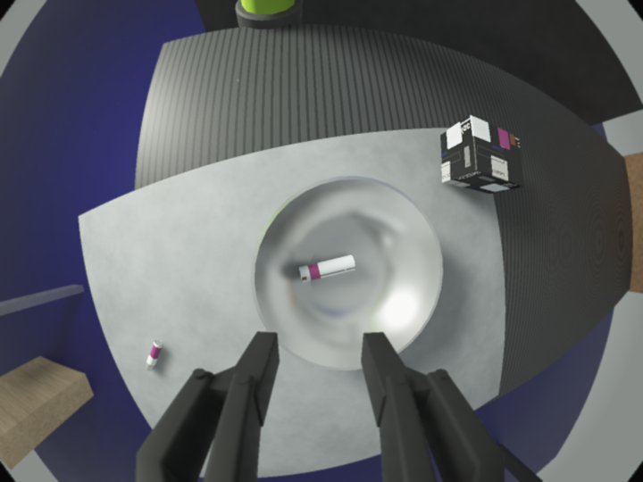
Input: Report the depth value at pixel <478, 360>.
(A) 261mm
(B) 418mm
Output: A
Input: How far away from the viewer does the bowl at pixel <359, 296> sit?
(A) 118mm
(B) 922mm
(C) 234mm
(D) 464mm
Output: C
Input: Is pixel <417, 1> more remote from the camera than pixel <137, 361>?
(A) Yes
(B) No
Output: A
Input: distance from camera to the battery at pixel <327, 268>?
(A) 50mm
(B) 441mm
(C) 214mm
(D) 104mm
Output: C
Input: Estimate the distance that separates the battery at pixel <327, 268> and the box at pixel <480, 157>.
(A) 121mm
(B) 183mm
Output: B
